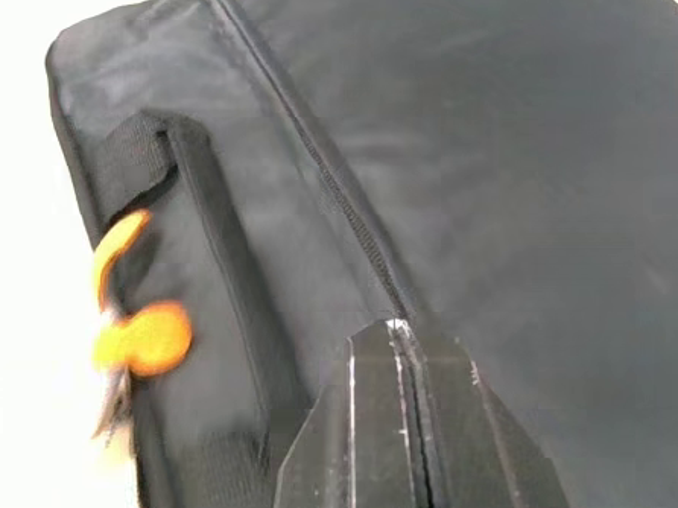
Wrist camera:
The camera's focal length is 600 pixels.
In camera coordinates, the spot at 596,6 has a depth of 312 millimeters.
The spot at 604,266 appears at a camera distance of 213 millimeters.
A straight line from the spot at 49,355 to the spot at 596,6 would be 306 millimeters long.
From where the picture was taken, the spot at 49,352 is about 219 millimeters away.
The spot at 137,90 lies at roughly 301 millimeters from the camera.
When the spot at 49,355 and the spot at 160,502 are compared by camera distance, the farther is the spot at 49,355.
